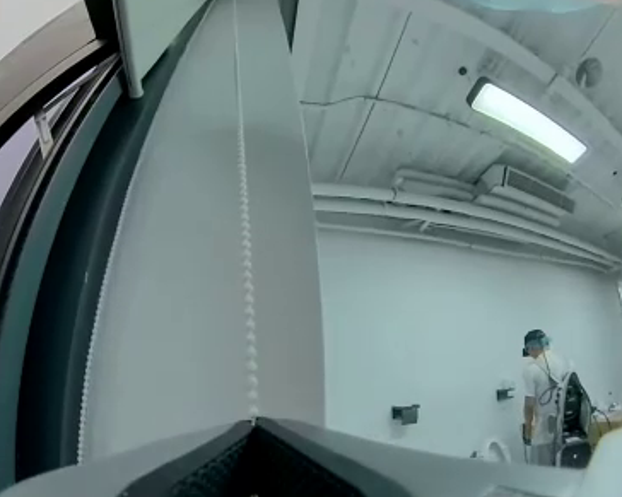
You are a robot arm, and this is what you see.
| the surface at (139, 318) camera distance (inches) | 7.9 |
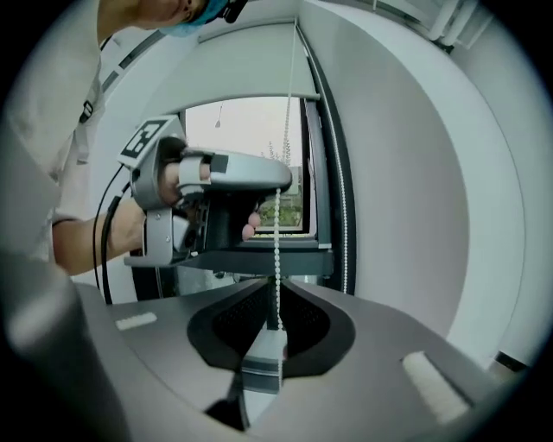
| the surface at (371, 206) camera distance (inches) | 8.3 |
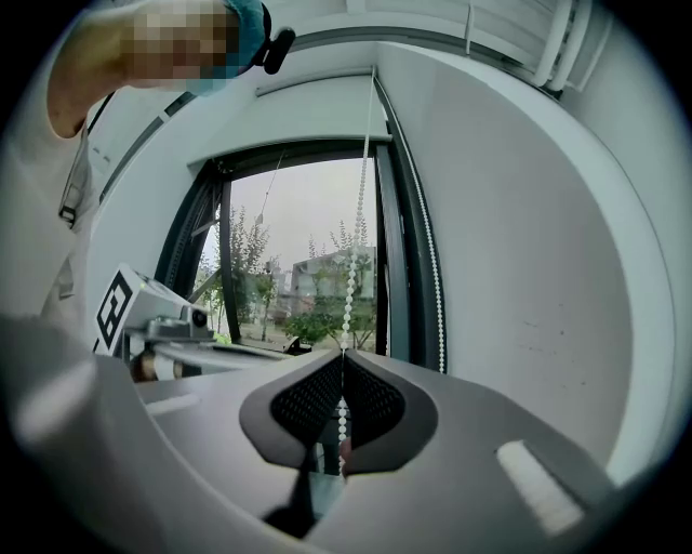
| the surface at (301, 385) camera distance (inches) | 2.4 |
